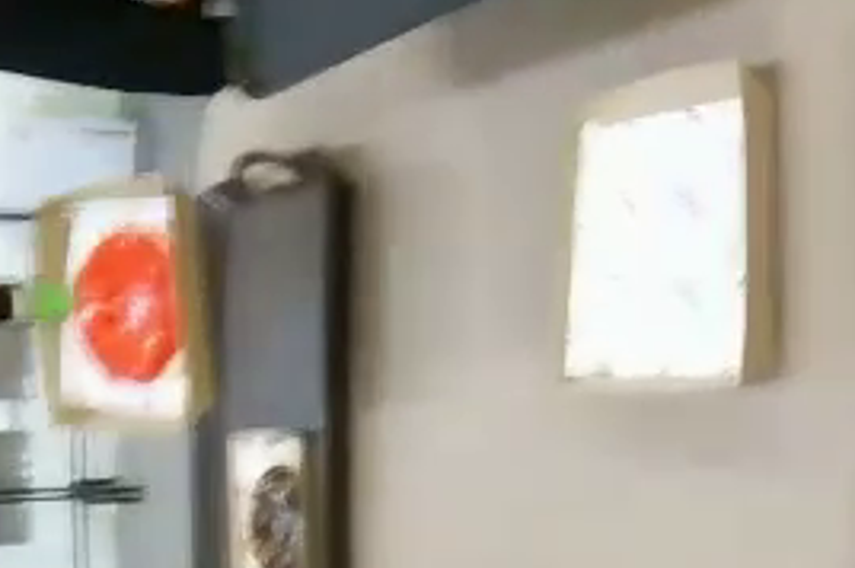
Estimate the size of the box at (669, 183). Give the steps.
Physical size ≈ 15.0 cm
Edges: (669, 71), (669, 390)
Size in the image = 390 − 71 = 319 px
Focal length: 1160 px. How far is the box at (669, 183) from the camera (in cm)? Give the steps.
Distance = focal length × physical size / size in the image = 1160 × 15.0 / 319 = 54.5 cm
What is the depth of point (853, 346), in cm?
47.4
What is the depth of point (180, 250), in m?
0.618
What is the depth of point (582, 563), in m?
0.624
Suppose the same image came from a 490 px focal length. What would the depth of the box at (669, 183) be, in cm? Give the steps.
Distance = focal length × physical size / size in the image = 490 × 15.0 / 319 = 23.0 cm
